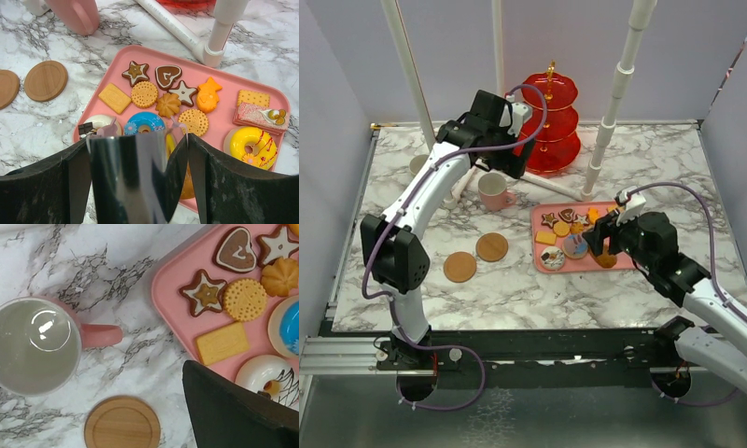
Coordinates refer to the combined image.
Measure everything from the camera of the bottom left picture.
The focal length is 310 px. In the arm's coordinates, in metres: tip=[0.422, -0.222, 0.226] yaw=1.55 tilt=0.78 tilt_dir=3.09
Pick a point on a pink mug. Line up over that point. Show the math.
Pink mug: pixel (31, 346)
Going straight down, the gripper lands at: (92, 337)
Gap right in the picture ≈ -0.067 m
Gap up in the picture ≈ -0.019 m
Picture right, in the arm's axes = (cos(yaw), sin(yaw)) = (cos(1.55), sin(1.55)) = (0.021, 1.000)
Picture up, in the arm's axes = (-sin(yaw), cos(yaw)) = (-1.000, 0.021)
Move = gap right * picture right + gap up * picture up = -0.067 * (0.021, 1.000) + (-0.019) * (-1.000, 0.021) = (0.018, -0.067) m
Target = tip + move = (0.422, -0.222) + (0.018, -0.067) = (0.440, -0.289) m
Distance to move = sqrt(0.018^2 + (-0.067)^2) = 0.069 m
Lined up before moving (within 0.02 m)? 0.069 >= 0.02, so no
